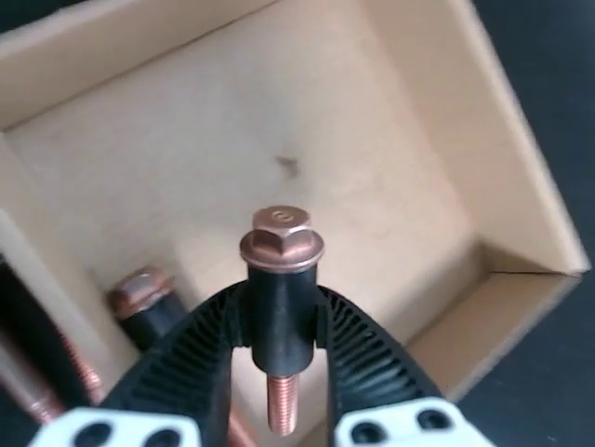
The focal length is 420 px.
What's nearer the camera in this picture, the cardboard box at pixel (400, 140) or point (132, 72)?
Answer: Point (132, 72) is closest.
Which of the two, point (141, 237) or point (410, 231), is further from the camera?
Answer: Point (410, 231) is further.
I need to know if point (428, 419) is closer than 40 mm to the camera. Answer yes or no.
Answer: No.
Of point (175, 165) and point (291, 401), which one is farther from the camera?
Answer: Point (175, 165) is the farther one.
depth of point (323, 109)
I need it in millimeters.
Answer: Close to 179 mm.
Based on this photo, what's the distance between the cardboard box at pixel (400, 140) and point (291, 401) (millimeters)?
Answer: I get 122 mm.
